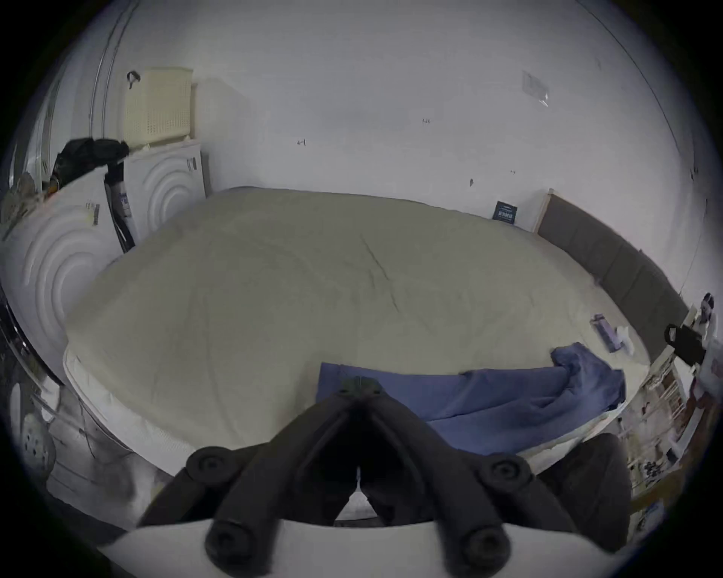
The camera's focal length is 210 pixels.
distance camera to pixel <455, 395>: 25.0 cm
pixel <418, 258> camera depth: 54.0 cm
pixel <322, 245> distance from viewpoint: 53.2 cm
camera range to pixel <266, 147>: 94.2 cm
